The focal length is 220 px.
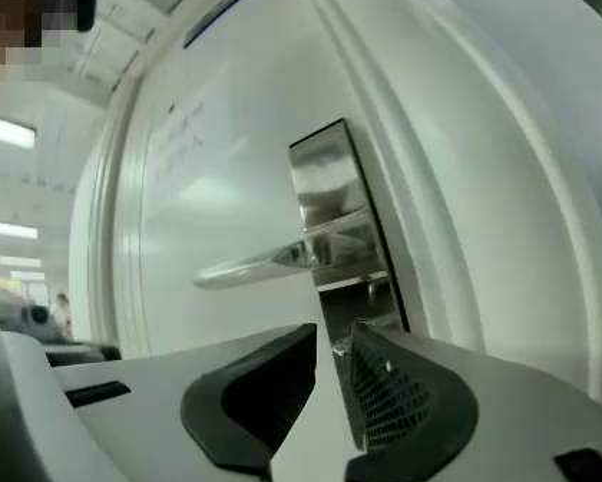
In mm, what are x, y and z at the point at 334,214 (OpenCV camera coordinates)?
(30, -24, 191)

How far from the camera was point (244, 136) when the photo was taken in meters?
0.277

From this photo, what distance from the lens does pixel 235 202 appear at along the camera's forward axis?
27.4cm

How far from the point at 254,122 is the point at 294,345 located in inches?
11.03

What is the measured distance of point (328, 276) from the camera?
18.8 cm

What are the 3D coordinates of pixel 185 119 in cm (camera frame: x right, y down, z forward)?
(-24.0, -23.9, 37.7)

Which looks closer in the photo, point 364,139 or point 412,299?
point 412,299

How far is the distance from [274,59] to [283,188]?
0.220 metres

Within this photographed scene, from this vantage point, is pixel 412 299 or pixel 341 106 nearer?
pixel 412 299

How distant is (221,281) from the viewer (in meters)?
0.176

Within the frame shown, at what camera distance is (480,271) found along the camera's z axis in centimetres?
10.4

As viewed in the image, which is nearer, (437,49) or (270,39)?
(437,49)

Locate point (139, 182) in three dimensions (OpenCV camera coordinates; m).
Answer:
(-0.399, -0.133, 0.462)

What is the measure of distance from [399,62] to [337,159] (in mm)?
102

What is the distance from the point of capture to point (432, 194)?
0.406ft

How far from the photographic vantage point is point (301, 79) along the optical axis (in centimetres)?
23.3

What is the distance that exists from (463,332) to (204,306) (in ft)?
0.988

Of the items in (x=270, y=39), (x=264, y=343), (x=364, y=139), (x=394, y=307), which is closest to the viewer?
(x=264, y=343)

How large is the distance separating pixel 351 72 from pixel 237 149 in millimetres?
183

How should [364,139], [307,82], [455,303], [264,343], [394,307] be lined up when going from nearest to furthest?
[264,343] < [455,303] < [394,307] < [364,139] < [307,82]

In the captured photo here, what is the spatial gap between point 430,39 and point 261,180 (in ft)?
0.727

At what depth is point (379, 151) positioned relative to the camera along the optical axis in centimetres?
14.8

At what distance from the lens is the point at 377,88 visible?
0.482ft
